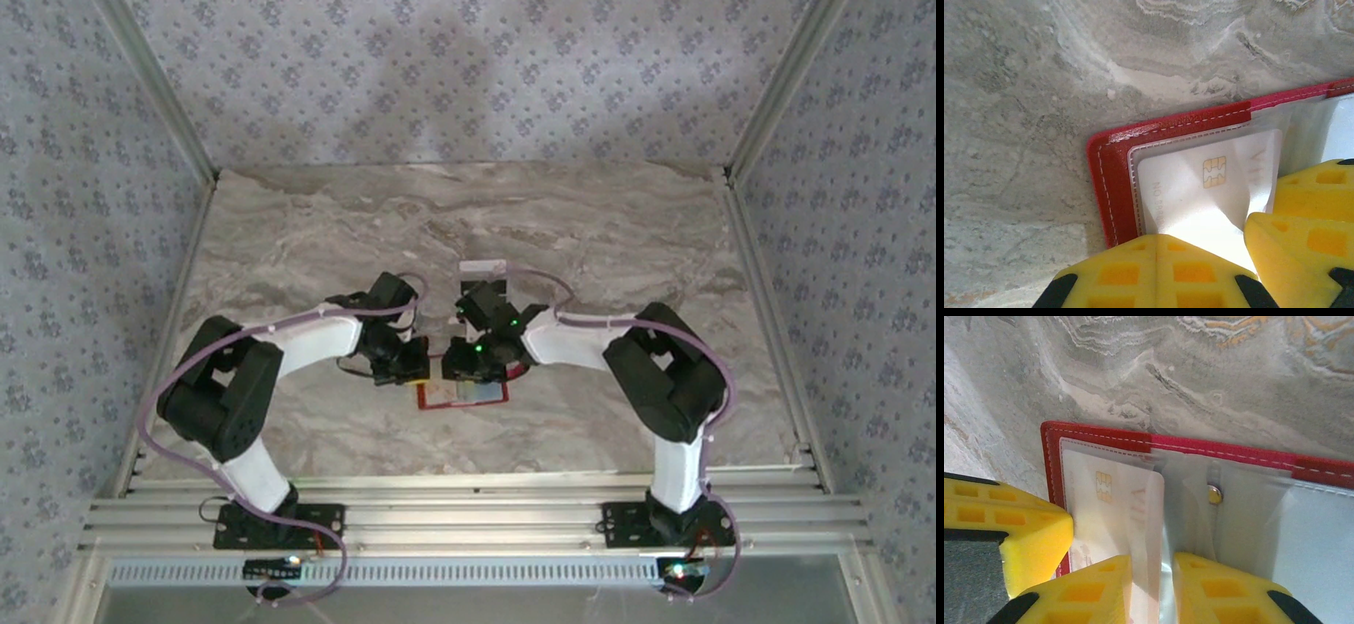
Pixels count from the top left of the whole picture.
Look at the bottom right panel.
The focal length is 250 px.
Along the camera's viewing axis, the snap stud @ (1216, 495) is 7.5 cm out.
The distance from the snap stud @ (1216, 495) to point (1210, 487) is 0.3 cm.
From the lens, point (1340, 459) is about 6.0 cm away.
